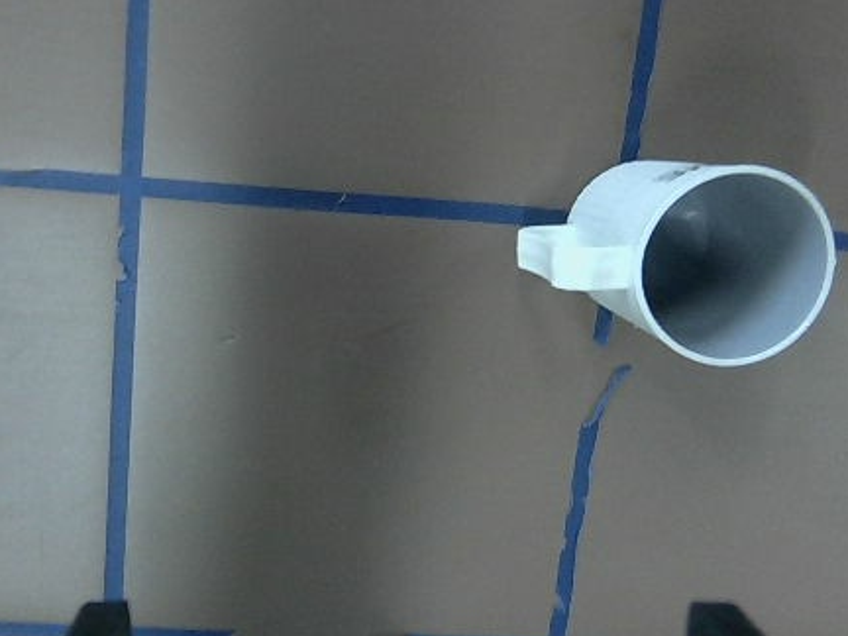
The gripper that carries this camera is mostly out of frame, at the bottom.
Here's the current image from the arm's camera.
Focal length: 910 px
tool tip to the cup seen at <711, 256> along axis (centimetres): 30.0
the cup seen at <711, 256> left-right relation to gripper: right
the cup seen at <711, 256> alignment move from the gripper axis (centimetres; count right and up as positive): [17.4, 4.5]
